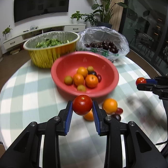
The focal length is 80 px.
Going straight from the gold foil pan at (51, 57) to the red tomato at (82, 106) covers 0.218m.
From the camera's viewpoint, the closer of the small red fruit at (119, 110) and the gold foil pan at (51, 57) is the small red fruit.
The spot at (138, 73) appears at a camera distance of 0.338m.
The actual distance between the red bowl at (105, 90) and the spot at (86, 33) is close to 0.302m.
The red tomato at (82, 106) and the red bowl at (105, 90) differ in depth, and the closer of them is the red tomato.
